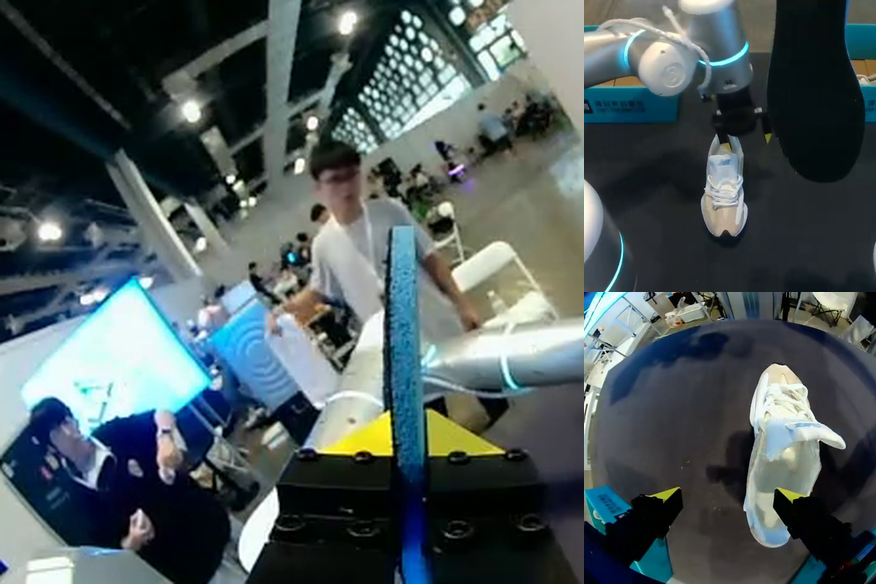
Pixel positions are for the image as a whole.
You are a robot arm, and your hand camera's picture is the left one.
Q: Would point (68, 303) be more than 20 m from the camera in this shot?
A: no
Q: What distance separates point (512, 242) from the camera?
A: 3.99 m
Q: As seen in the photo, which lies farther from the camera: point (81, 235) or point (257, 293)?
A: point (81, 235)
Q: What's the distance from my viewpoint to point (479, 166)?
A: 6.85 m
Q: Tell me the distance between the camera and point (290, 71).
A: 6.69 m
Q: Please determine how far apart point (81, 235) and point (512, 242) are.
A: 7.11 m
Q: Please give distance of point (68, 303) from point (257, 293).
A: 5.53 m
